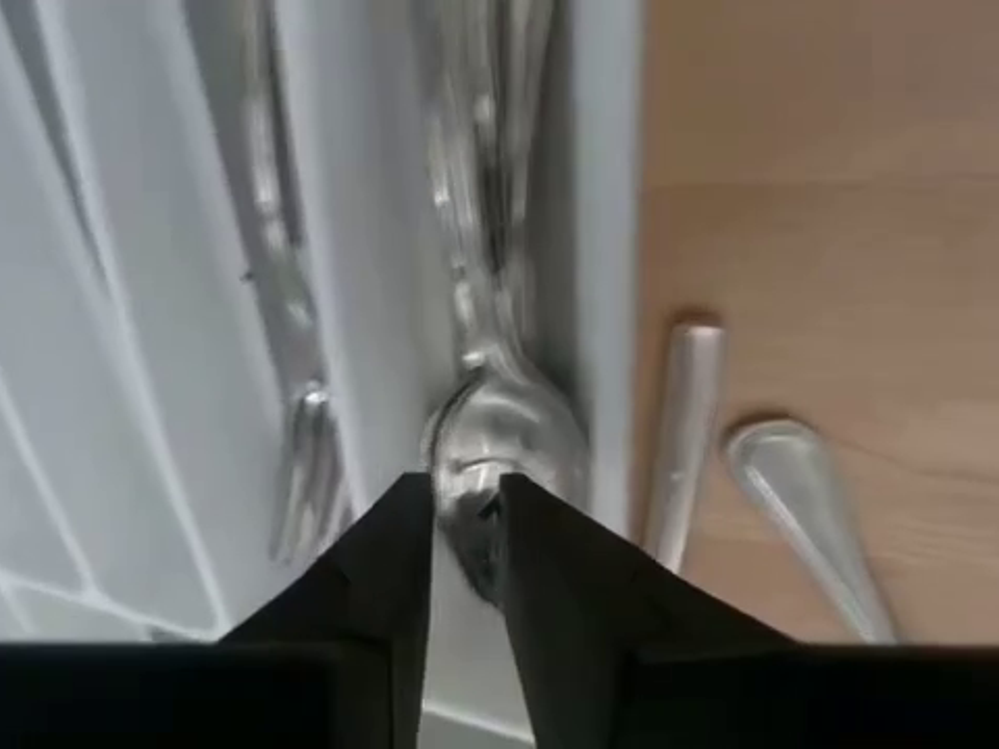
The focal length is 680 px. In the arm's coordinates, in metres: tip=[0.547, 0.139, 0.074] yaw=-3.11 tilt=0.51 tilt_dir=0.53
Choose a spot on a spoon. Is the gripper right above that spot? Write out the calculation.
Spoon: at (500, 425)
Where the gripper would land: (580, 321)
Error right in the image ≈ -0.012 m
Error up in the image ≈ -0.024 m
Image right, in the arm's axes = (cos(yaw), sin(yaw)) = (cos(-3.11), sin(-3.11)) = (-1.000, -0.032)
Image up, in the arm's axes = (-sin(yaw), cos(yaw)) = (0.032, -1.000)
Move = error right * image right + error up * image up = -0.012 * (-1.000, -0.032) + (-0.024) * (0.032, -1.000) = (0.011, 0.024) m
Goal = tip + move = (0.547, 0.139) + (0.011, 0.024) = (0.558, 0.163) m
Distance to move = sqrt(0.011^2 + 0.024^2) = 0.026 m
Lined up (within 0.02 m)? 0.026 >= 0.02, so no
